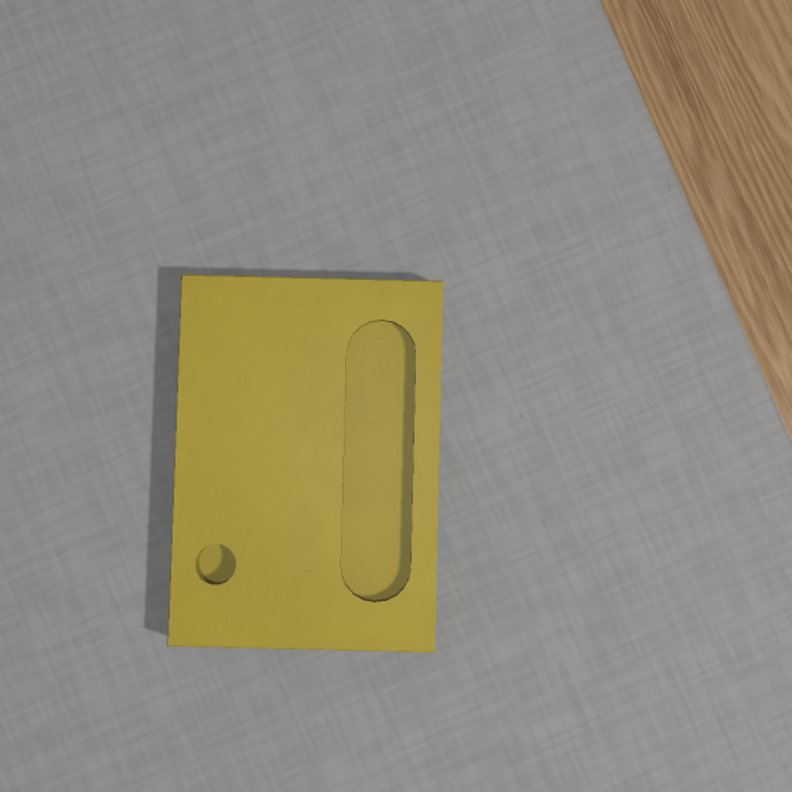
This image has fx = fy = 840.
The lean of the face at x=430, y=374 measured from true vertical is 90 deg.
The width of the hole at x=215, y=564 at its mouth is 0.5 inches.
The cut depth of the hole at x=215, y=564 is 0.2 inches.
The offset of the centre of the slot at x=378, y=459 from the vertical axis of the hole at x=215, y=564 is 2.5 inches.
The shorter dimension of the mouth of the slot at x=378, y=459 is 0.9 inches.
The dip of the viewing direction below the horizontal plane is 87 deg.
